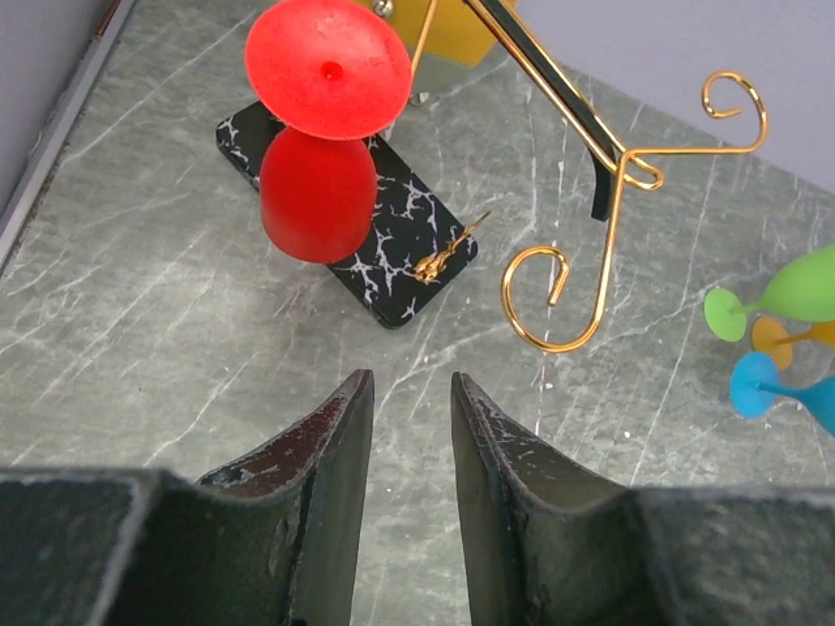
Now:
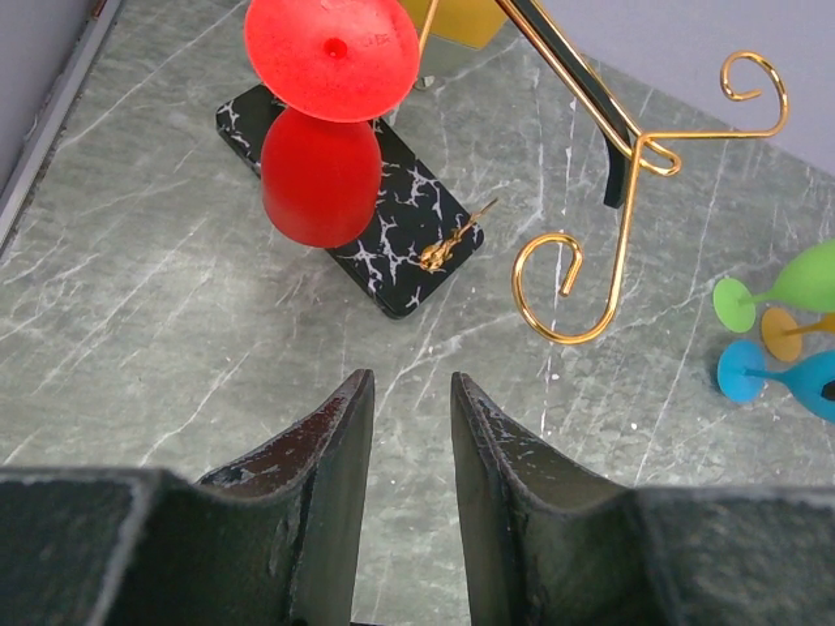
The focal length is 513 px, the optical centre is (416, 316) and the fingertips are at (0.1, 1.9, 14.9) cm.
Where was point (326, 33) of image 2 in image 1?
[323, 56]
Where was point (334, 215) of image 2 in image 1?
[330, 230]
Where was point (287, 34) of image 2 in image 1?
[285, 58]
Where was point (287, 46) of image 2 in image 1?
[285, 69]
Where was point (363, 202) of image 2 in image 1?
[359, 217]
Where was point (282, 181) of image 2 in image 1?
[280, 198]
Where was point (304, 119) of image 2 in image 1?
[302, 137]
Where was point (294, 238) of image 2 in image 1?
[290, 253]
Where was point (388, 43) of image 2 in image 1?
[381, 66]
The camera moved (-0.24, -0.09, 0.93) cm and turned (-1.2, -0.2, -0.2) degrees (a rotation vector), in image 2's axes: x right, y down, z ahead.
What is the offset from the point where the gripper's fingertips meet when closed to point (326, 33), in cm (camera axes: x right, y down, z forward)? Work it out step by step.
Match in image 1: (323, 56)
Lens distortion: small
Without the rotation = (323, 56) rotated by (1.2, 0.2, 0.2) degrees = (325, 42)
Parallax in y = 42 - 33 = 9 px, too small to triangulate
Estimated depth ≈ 21.8 cm
Right of the camera ≈ -3.9 cm
Down from the camera ≈ -12.2 cm
From the fingertips = (right, down, depth) - fingertips = (-3.9, -12.2, 21.8) - (0.1, 1.9, 14.9) = (-4.0, -14.1, 6.9) cm
Between the fingers? no
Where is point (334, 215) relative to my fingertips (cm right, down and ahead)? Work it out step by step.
Match in image 1: (330, 230)
Lens distortion: small
Without the rotation = (330, 230) rotated by (1.2, 0.2, 0.2) degrees = (332, 219)
Parallax in y = 219 - 215 = 4 px, too small to triangulate
Estimated depth ≈ 32.3 cm
Right of the camera = (x - centre x) · depth / focal length = (334 - 416) · 32.3 / 513 = -5.2 cm
Down from the camera = (y - centre y) · depth / focal length = (215 - 316) · 32.3 / 513 = -6.4 cm
From the fingertips = (right, down, depth) - fingertips = (-5.2, -6.4, 32.3) - (0.1, 1.9, 14.9) = (-5.3, -8.3, 17.4) cm
Between the fingers? no
